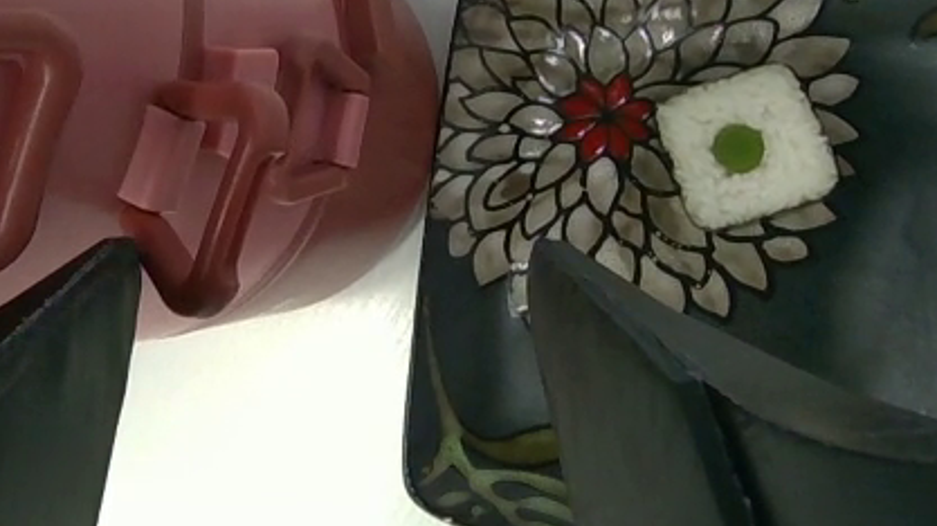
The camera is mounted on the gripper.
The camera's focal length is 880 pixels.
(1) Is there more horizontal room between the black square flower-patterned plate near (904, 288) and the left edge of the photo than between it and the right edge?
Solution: yes
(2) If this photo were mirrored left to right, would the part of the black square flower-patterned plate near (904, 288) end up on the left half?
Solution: yes
